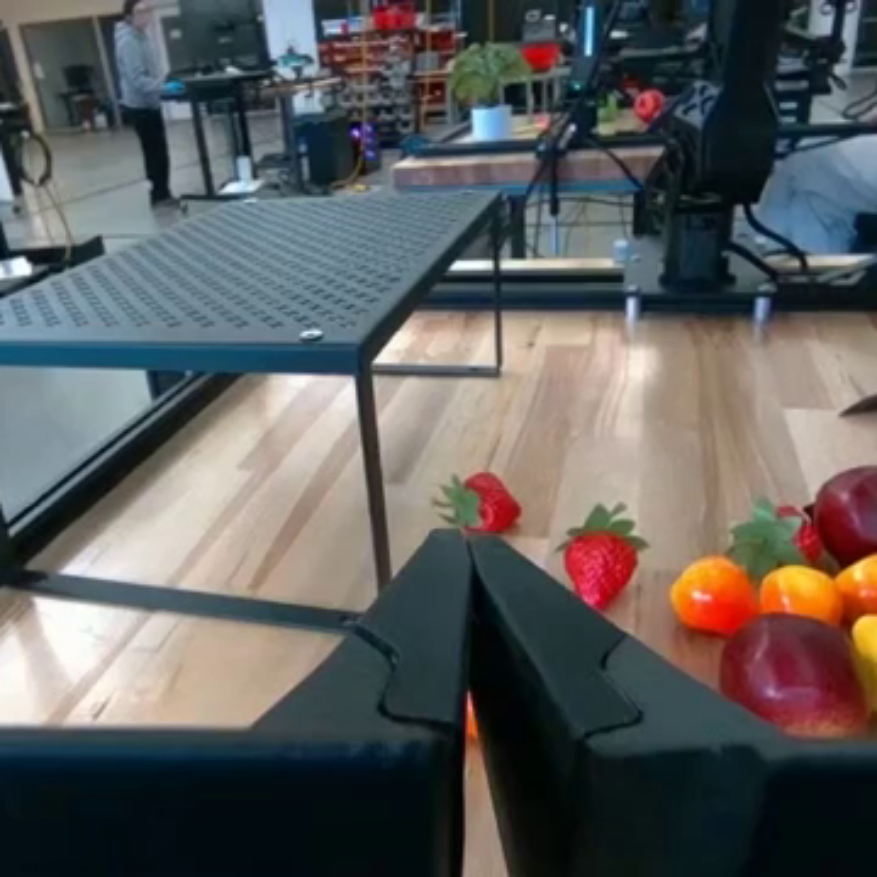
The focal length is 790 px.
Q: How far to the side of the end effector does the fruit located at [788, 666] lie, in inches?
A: 4.9 in to the right or so.
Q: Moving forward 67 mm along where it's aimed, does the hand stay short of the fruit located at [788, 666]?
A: Yep
